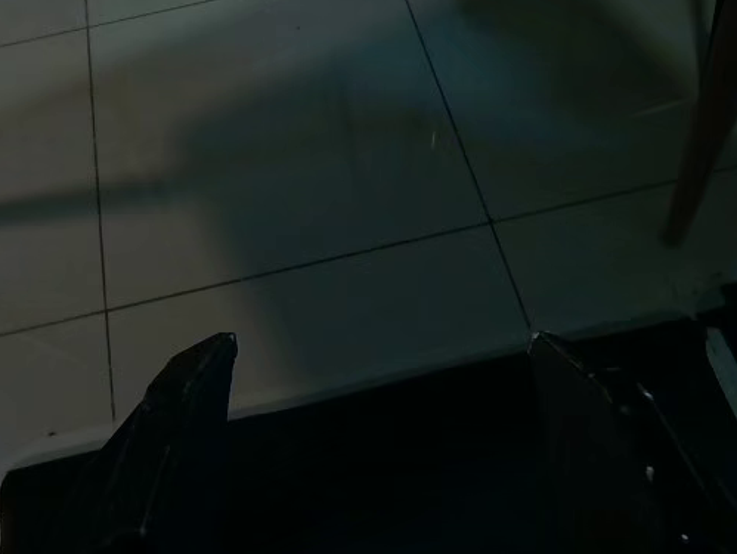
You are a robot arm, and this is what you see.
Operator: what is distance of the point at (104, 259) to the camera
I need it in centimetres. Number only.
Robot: 83
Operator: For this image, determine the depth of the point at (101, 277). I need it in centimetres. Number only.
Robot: 82
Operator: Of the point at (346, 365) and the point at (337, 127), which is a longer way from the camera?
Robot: point at (337, 127)
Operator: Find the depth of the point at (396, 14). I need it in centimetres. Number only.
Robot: 102
